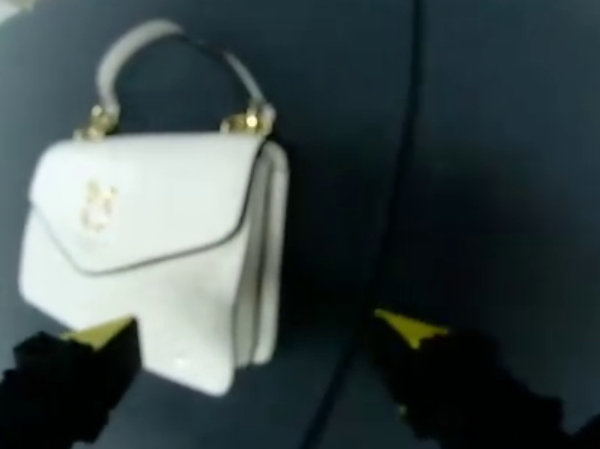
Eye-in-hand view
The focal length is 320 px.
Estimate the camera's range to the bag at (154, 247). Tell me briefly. Roughly 15 centimeters from the viewpoint.
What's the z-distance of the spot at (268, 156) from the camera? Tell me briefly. Its depth is about 16 centimeters.
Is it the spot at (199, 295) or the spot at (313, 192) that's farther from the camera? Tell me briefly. Probably the spot at (313, 192).
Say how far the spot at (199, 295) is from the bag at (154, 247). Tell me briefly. Estimated: 3 centimeters.
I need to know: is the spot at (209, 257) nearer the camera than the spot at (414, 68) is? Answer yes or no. Yes
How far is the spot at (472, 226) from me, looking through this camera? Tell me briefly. The spot at (472, 226) sits about 16 centimeters away.
